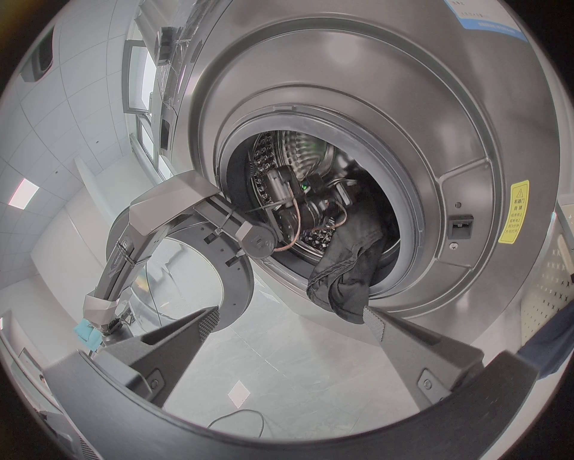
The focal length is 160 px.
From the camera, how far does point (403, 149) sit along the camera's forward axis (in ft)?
0.280

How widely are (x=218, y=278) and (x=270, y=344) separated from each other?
42.8 cm

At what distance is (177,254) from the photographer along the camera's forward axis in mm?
316

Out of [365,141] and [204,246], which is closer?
[365,141]

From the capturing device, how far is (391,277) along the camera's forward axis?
6.55 inches

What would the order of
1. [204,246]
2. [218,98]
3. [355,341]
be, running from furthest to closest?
[355,341]
[204,246]
[218,98]

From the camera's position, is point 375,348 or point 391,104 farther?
point 375,348

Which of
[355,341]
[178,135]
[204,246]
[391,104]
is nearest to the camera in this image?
[391,104]

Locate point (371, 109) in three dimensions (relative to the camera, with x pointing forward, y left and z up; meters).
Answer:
(0.080, -0.057, 0.081)

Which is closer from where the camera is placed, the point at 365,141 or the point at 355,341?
the point at 365,141

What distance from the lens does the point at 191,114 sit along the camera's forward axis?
0.543 ft

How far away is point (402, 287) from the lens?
165 mm

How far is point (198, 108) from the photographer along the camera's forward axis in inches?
6.14

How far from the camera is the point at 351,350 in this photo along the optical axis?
409 millimetres

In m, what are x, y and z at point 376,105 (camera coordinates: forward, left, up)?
(0.076, -0.059, 0.081)

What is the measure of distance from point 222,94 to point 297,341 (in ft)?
2.373

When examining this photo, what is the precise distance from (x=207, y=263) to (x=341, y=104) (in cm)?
39.6

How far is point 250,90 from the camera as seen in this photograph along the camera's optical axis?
0.114 m

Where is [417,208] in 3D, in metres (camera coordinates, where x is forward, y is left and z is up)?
(0.101, -0.104, 0.016)

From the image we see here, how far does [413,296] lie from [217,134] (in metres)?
0.343

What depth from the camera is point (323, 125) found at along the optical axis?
10.4 centimetres

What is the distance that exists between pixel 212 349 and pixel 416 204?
1013 mm

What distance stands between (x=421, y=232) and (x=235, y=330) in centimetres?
90.5
